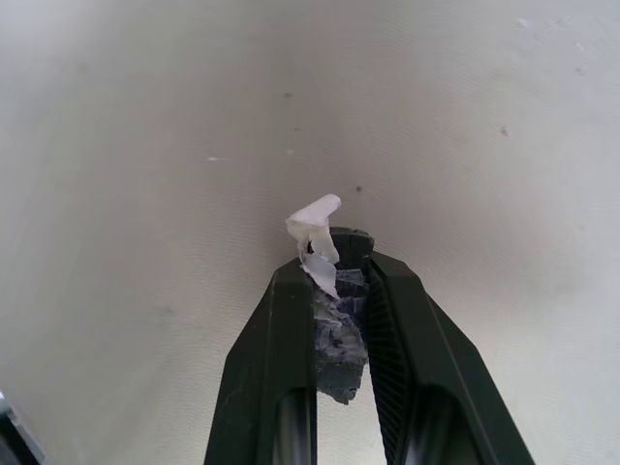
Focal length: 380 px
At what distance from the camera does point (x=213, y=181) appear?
It's roughly 10.7 centimetres from the lens.
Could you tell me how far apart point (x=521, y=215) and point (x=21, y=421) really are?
Looks like 15.2 centimetres.
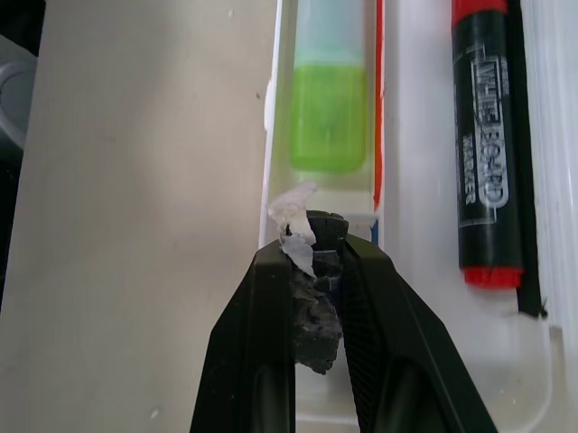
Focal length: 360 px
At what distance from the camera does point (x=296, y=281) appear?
It's roughly 8.5 centimetres from the lens.
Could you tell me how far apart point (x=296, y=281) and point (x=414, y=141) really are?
Looks like 7.9 centimetres.
